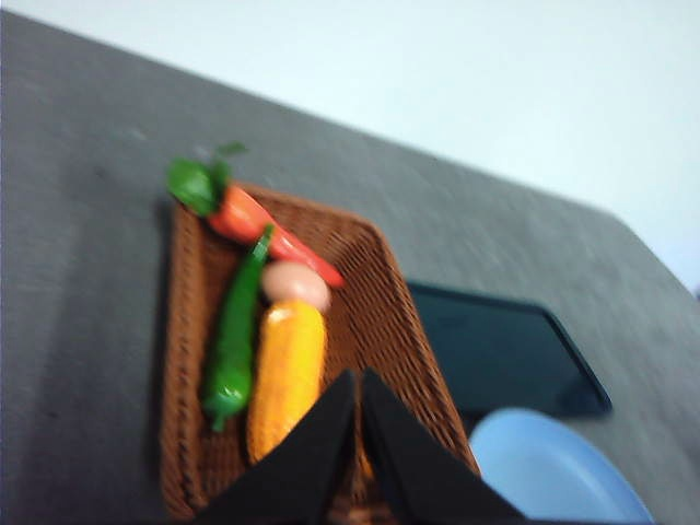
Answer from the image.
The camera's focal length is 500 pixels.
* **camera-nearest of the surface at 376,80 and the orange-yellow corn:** The orange-yellow corn.
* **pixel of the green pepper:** 234,343
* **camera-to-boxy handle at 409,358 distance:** Not in view.
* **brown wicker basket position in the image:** 382,294
